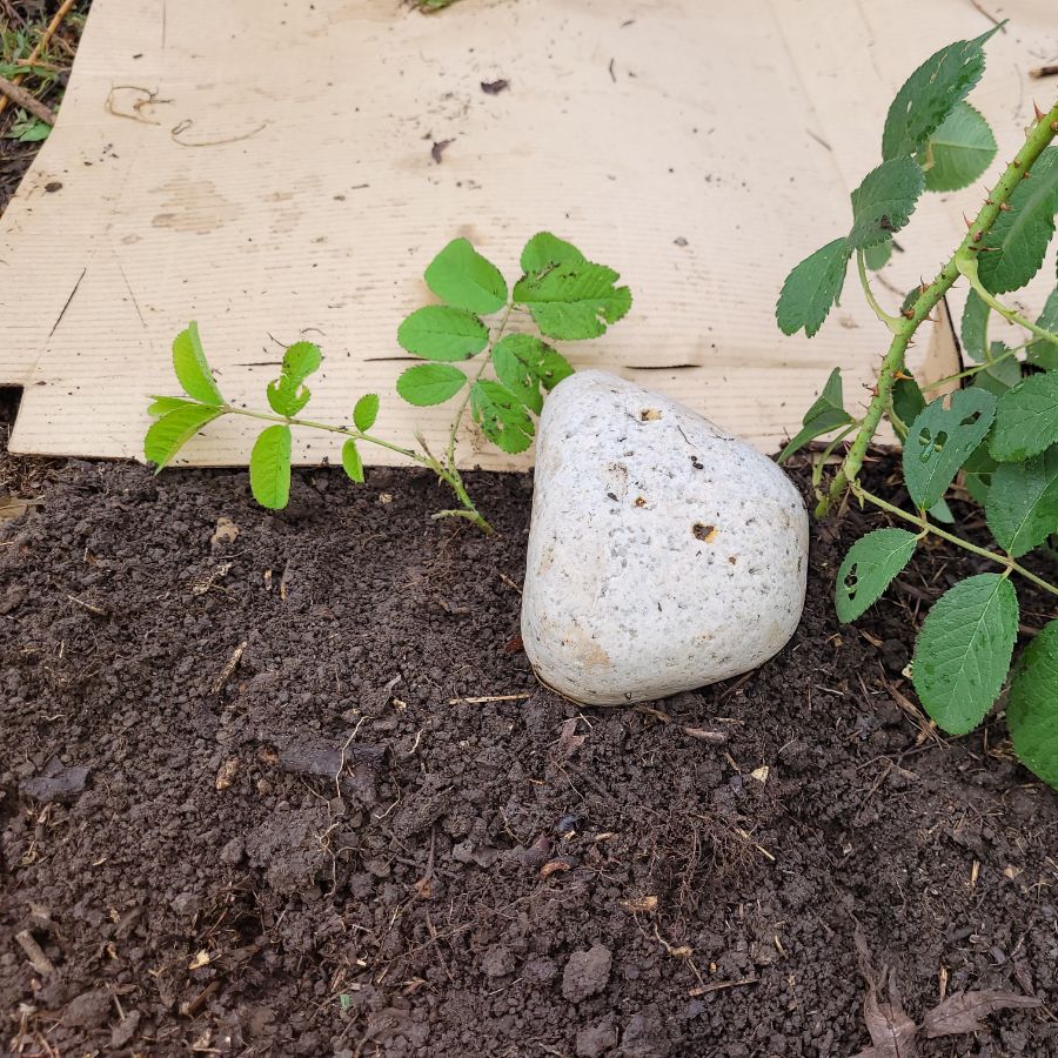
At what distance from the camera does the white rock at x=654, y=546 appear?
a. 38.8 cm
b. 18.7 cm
a
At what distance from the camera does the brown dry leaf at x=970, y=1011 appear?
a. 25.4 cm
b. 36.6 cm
b
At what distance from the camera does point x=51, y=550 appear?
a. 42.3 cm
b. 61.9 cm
a
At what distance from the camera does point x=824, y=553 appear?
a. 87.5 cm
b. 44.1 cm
b
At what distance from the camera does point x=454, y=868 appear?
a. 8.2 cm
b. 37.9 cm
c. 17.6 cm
b
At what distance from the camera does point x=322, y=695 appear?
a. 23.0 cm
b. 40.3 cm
b
